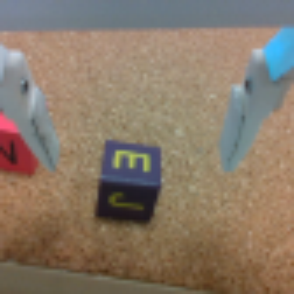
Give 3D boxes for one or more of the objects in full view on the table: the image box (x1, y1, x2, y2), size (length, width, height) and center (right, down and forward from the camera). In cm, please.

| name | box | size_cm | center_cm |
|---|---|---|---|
| dark purple letter cube | [98, 140, 161, 220] | [3.5, 3.4, 3.5] | [-1.2, 2.2, 22.8] |

